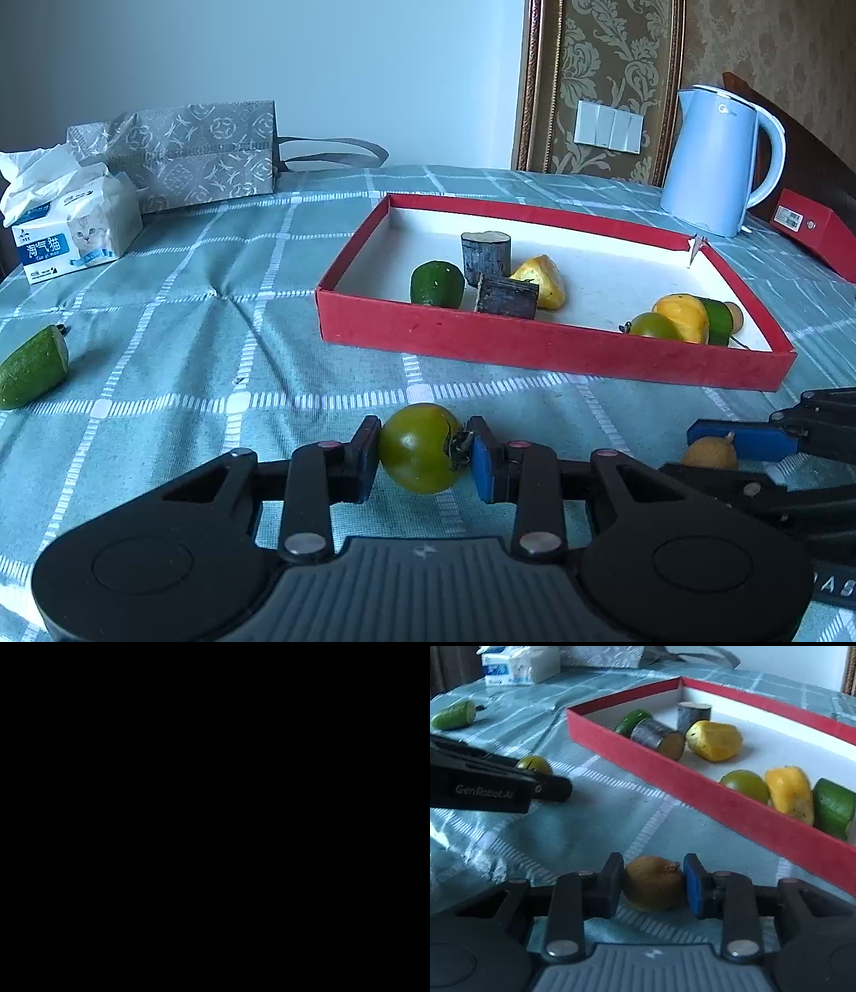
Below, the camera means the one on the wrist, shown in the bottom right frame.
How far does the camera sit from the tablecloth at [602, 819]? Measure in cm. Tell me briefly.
Close to 21.5 centimeters.
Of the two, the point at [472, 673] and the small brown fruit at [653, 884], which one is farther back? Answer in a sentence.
It would be the point at [472, 673].
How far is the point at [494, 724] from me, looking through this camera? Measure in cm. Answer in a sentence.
Its depth is about 35.9 centimeters.
